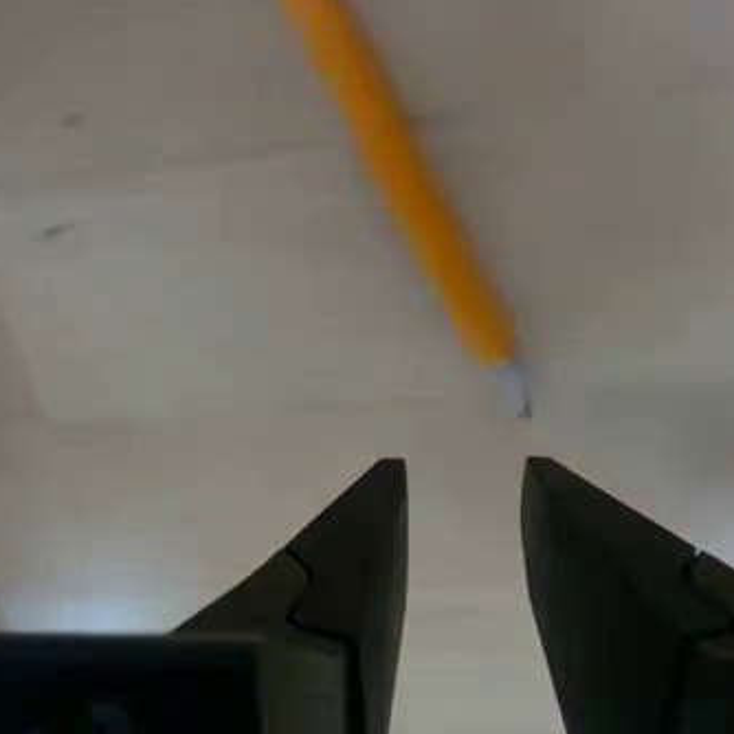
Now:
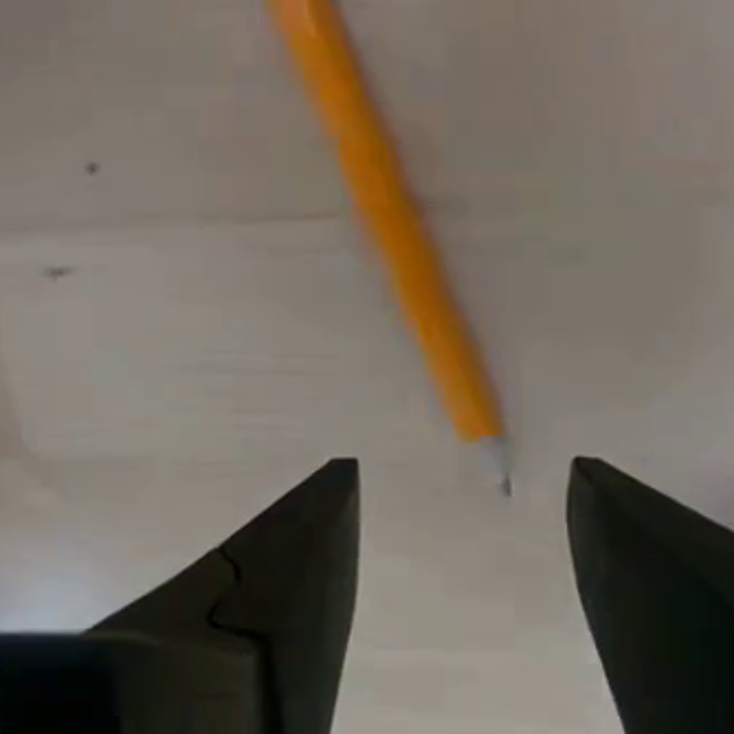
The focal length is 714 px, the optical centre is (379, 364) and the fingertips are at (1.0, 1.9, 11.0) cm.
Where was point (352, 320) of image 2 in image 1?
[353, 253]
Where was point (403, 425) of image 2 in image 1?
[415, 356]
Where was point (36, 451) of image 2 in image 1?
[47, 418]
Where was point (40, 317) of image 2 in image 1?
[39, 280]
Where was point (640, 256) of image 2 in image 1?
[641, 150]
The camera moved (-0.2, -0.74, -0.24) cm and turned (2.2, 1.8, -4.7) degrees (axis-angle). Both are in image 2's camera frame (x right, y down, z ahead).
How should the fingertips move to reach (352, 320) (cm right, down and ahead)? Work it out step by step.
In image 1: (353, 253)
Lens distortion: small
Without the rotation = (353, 253) rotated by (-2.2, -1.8, 4.7) degrees = (339, 278)
Parallax in y = 278 - 320 = -42 px
Pixels from centre = 278 - 364 = -86 px
Depth = (focal length · move down - pixels from centre · move ahead) / parallax = (714 · (-0.74) - (-86) · (-0.24)) / (-42) = (-528.36 - 20.64) / (-42) = -549 / (-42) = 13.1 cm
Right of the camera = (x - centre x) · depth / focal length = (352 - 379) · 13.1 / 714 = -0.5 cm
Down from the camera = (y - centre y) · depth / focal length = (320 - 364) · 13.1 / 714 = -0.8 cm
From the fingertips = (right, down, depth) - fingertips = (-0.5, -0.8, 13.1) - (1.0, 1.9, 11.0) = (-1.5, -2.7, 2.1) cm
Would closing now pinch that exact spot? no
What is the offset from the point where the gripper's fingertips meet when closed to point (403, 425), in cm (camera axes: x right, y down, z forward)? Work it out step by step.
In image 1: (415, 356)
Lens distortion: small
Without the rotation = (415, 356) rotated by (-2.2, -1.8, 4.7) degrees = (392, 385)
Parallax in y = 385 - 425 = -40 px
Pixels from centre = 385 - 364 = 21 px
Depth = (focal length · move down - pixels from centre · move ahead) / parallax = (714 · (-0.74) - 21 · (-0.24)) / (-40) = (-528.36 - (-5.04)) / (-40) = -523.32 / (-40) = 13.1 cm
Right of the camera = (x - centre x) · depth / focal length = (403 - 379) · 13.1 / 714 = 0.4 cm
Down from the camera = (y - centre y) · depth / focal length = (425 - 364) · 13.1 / 714 = 1.1 cm
From the fingertips = (right, down, depth) - fingertips = (0.4, 1.1, 13.1) - (1.0, 1.9, 11.0) = (-0.6, -0.8, 2.1) cm
Would closing now pinch that exact spot? no
